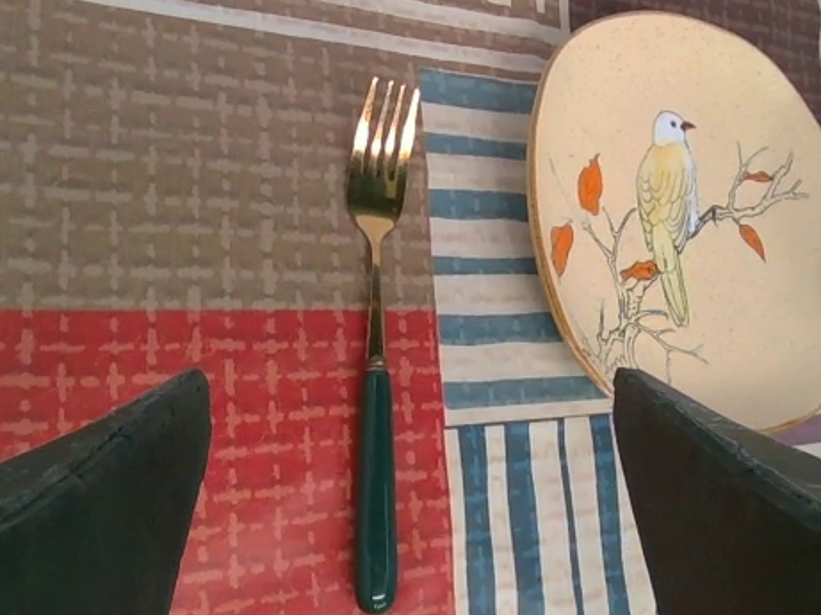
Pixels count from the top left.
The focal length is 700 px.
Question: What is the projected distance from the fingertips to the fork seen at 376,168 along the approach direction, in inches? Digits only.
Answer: 5.2

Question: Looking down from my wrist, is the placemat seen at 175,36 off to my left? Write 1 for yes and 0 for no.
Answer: 1

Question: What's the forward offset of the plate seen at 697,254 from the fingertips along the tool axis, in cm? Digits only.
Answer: 14.4

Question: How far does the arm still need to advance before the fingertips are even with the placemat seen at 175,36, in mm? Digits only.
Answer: 153

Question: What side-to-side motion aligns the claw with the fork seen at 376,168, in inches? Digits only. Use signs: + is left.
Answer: 0.5

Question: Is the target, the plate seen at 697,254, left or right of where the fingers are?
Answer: right

